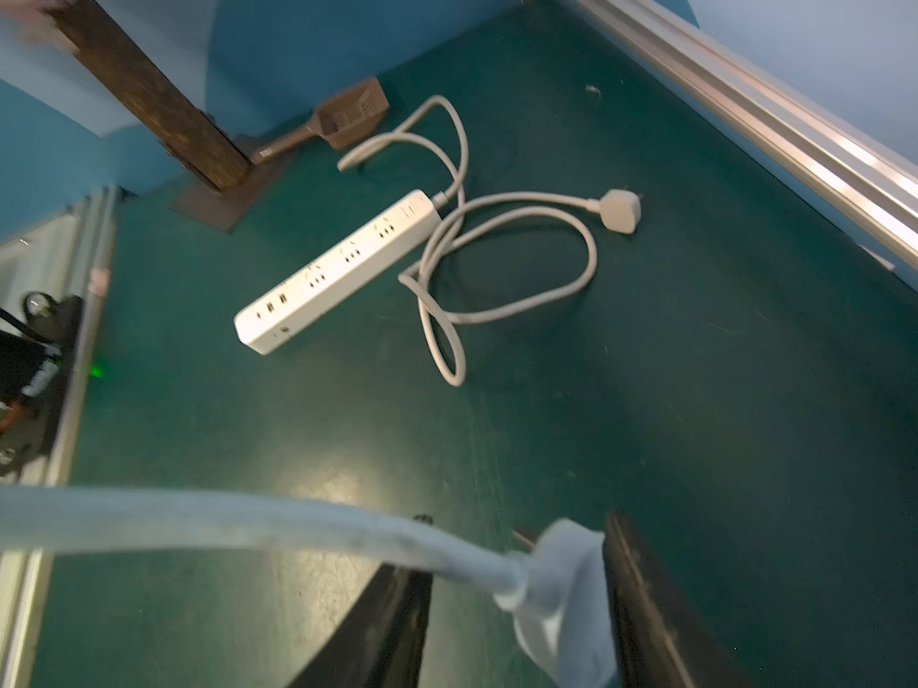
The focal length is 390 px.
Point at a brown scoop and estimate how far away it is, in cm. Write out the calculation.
Pixel: (347, 118)
Edge pixels: (263, 163), (386, 98)
Size in pixels = √((386 − 263)² + (163 − 98)²) = 139 px
True size ≈ 20.0 cm
Depth = focal length × true size / size in pixels = 390 × 20.0 / 139 = 56.1 cm
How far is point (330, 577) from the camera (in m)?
0.285
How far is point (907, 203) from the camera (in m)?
0.238
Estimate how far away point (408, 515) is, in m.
0.293
